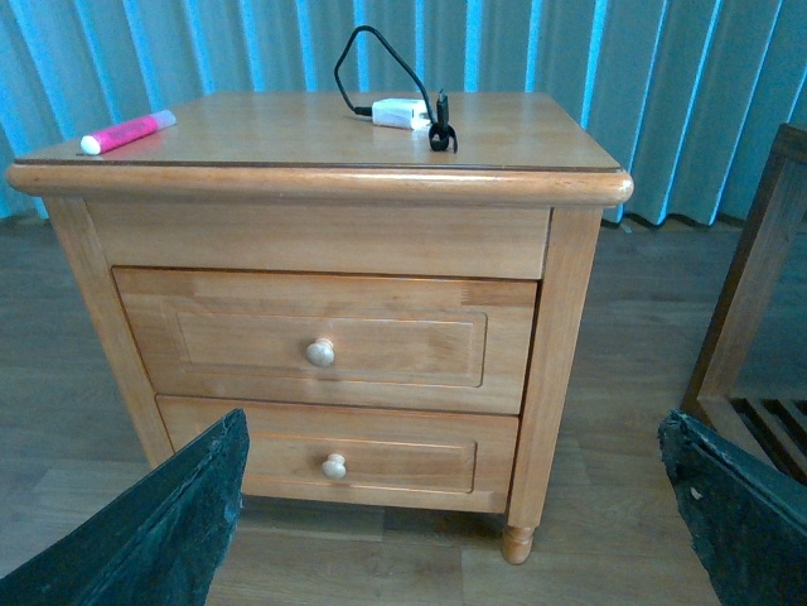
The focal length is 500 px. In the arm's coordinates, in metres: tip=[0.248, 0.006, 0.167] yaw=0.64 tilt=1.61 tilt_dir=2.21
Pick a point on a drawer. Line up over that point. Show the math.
Drawer: pixel (416, 341)
Going straight down, the gripper lands: below the image
Gap right in the image ≈ -0.003 m
Gap up in the image ≈ 0.306 m
Image right, in the arm's axes = (cos(yaw), sin(yaw)) = (cos(0.64), sin(0.64)) = (0.802, 0.597)
Image up, in the arm's axes = (-sin(yaw), cos(yaw)) = (-0.597, 0.802)
Move = gap right × image right + gap up × image up = -0.003 × (0.802, 0.597) + 0.306 × (-0.597, 0.802) = (-0.185, 0.244) m
New position = tip + move = (0.248, 0.006) + (-0.185, 0.244) = (0.063, 0.250) m
Length of the move = √((-0.185)² + 0.244²) = 0.306 m
Lined up to begin with (within 0.02 m)? 0.306 ≥ 0.02, so no
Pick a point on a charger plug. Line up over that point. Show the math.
Charger plug: pixel (401, 114)
Going straight down, the gripper lands: below the image
Gap right in the image ≈ -0.012 m
Gap up in the image ≈ 0.433 m
Image right, in the arm's axes = (cos(yaw), sin(yaw)) = (cos(0.64), sin(0.64)) = (0.802, 0.597)
Image up, in the arm's axes = (-sin(yaw), cos(yaw)) = (-0.597, 0.802)
Move = gap right × image right + gap up × image up = -0.012 × (0.802, 0.597) + 0.433 × (-0.597, 0.802) = (-0.268, 0.340) m
New position = tip + move = (0.248, 0.006) + (-0.268, 0.340) = (-0.020, 0.346) m
Length of the move = √((-0.268)² + 0.340²) = 0.433 m
Lined up to begin with (within 0.02 m)? 0.433 ≥ 0.02, so no
